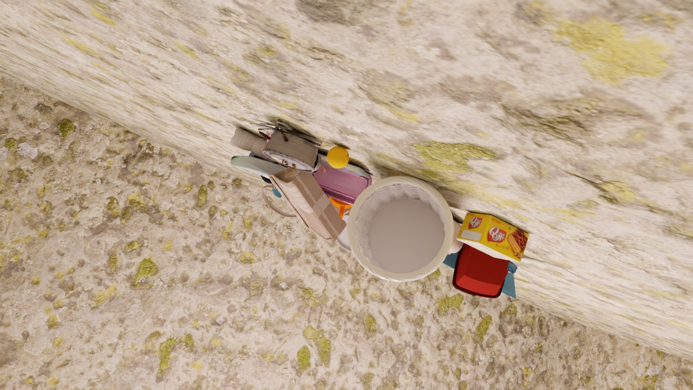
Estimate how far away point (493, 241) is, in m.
0.958
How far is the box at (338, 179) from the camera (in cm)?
105.1
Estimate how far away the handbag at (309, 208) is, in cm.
111.3
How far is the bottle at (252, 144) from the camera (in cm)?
116.7
